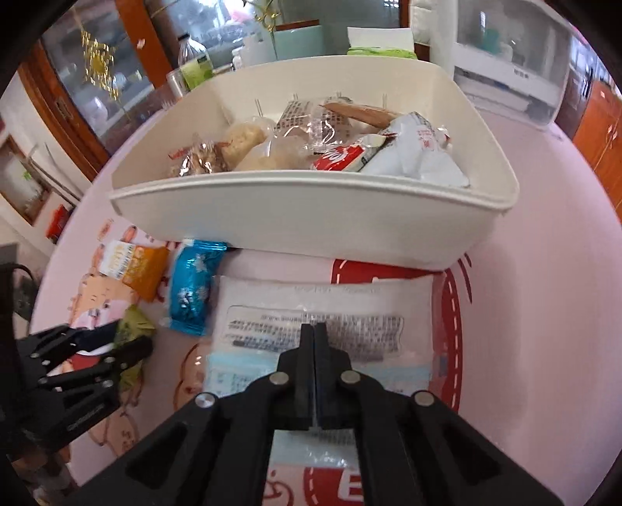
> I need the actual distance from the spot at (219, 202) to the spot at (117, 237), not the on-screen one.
23.4 cm.
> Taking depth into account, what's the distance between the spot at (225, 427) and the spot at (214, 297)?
11.8 cm.
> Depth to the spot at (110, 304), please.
18.8 cm.
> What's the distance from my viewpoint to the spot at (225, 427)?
6.3 cm.
